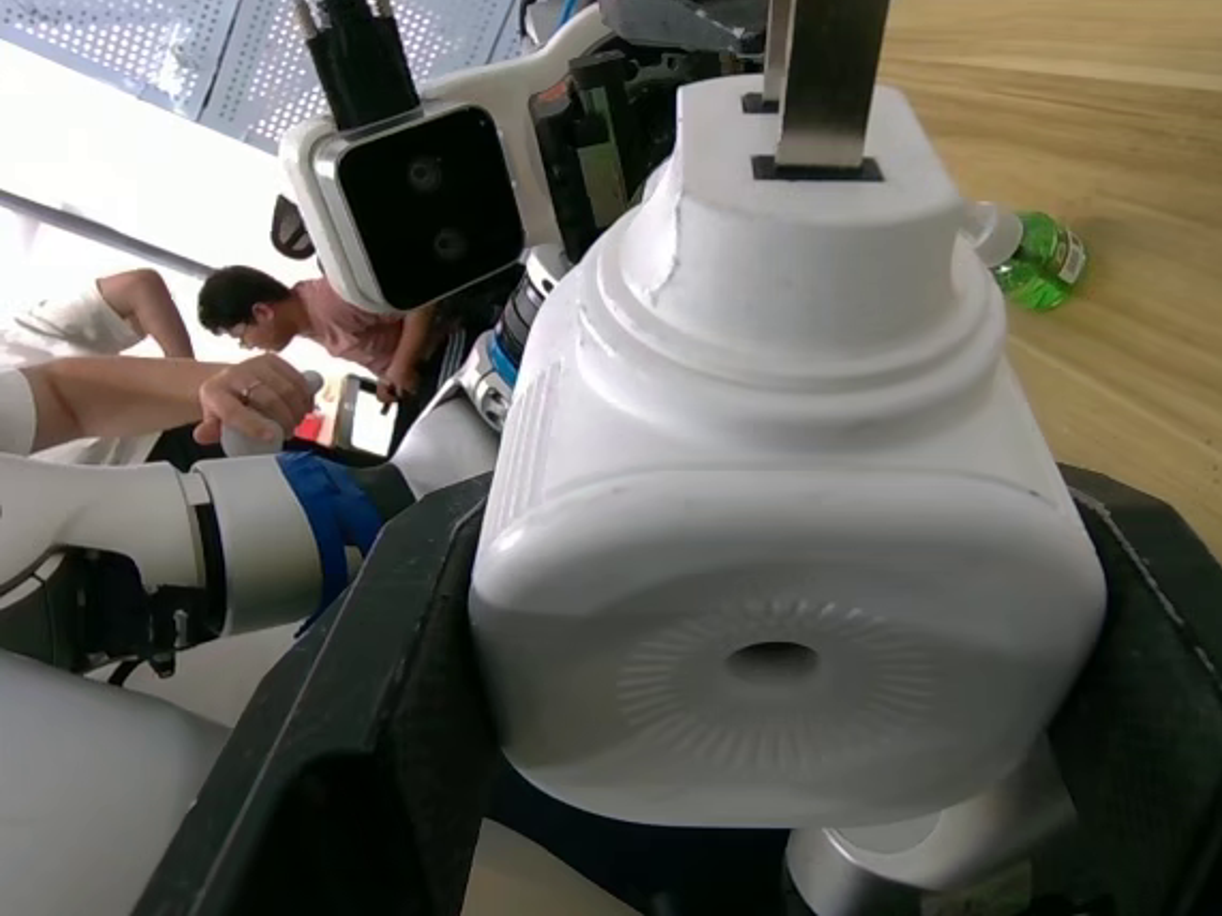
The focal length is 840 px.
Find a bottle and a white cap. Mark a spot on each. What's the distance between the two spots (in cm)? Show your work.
Bottle: at (1034, 253), depth ≈ 42.7 cm
White cap: at (996, 230), depth ≈ 41.7 cm
Gap in the image plane ≈ 2.6 cm
Depth gap = 42.7 − 41.7 = 1.0 cm
Distance = √(gap in the image plane² + depth gap²) = √(2.6² + 1.0²) = 2.8 cm
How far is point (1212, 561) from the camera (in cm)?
6.9
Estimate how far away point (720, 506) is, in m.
0.06
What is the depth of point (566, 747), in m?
0.08
